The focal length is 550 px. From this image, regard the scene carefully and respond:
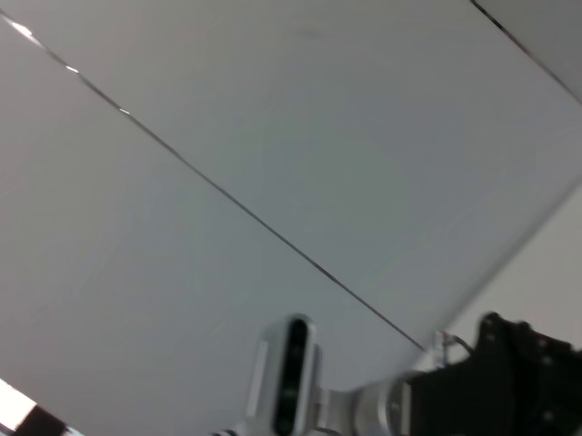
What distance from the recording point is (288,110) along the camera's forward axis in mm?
733

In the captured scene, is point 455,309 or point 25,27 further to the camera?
point 455,309

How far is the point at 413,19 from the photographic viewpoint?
2.393 feet

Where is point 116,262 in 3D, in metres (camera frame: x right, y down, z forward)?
(-0.242, 0.059, 0.743)

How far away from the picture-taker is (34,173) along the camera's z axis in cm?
71.8

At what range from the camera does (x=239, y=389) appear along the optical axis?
30.99 inches

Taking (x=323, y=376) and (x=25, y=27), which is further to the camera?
(x=323, y=376)

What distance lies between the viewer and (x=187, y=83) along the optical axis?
719 mm

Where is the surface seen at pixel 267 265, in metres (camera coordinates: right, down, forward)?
(-0.041, 0.064, 0.762)

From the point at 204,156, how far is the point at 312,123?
0.496ft

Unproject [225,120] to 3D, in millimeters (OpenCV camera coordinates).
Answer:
(-95, -131, 729)

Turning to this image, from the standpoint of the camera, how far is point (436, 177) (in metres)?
0.765

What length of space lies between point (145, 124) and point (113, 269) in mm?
198

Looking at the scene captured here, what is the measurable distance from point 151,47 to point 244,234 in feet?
0.886

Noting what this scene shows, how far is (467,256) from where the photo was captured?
78.7 cm

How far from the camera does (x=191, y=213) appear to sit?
74.2cm

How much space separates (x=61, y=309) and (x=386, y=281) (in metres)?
0.446

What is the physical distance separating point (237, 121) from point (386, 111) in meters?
0.201

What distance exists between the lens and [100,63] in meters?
0.707

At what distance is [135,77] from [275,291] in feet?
1.109

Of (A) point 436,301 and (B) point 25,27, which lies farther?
(A) point 436,301
